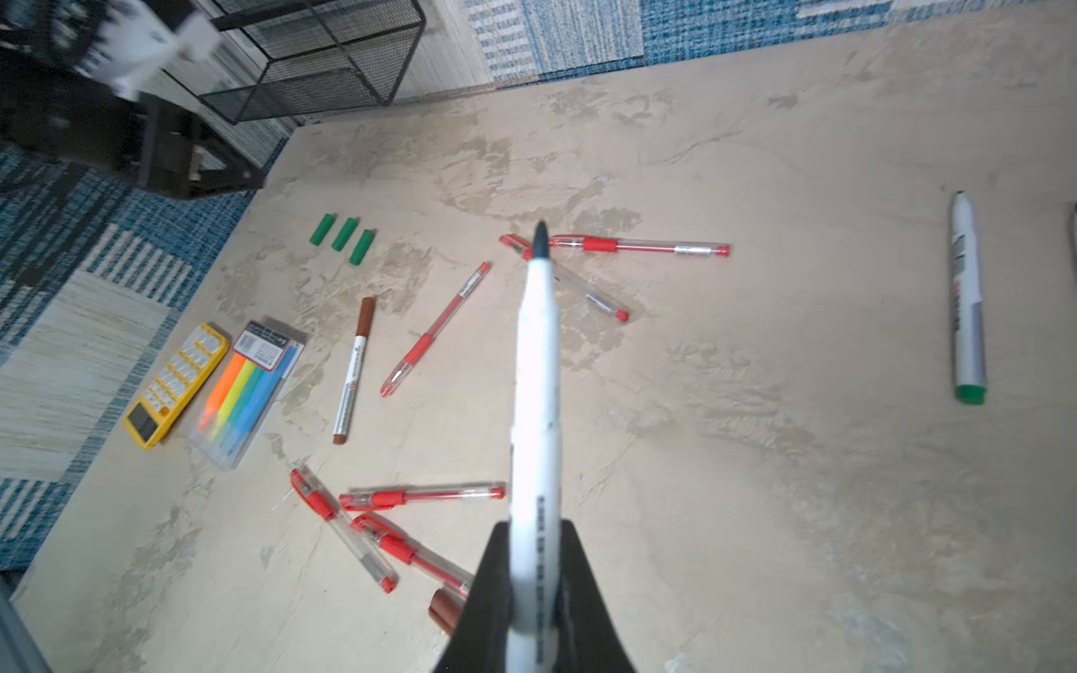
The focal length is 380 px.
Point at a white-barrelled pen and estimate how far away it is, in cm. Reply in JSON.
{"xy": [536, 422], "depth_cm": 8.1}
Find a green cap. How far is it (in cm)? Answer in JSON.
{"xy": [970, 393], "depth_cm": 20.5}
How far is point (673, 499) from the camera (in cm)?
24.0
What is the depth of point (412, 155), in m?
0.505
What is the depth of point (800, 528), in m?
0.213
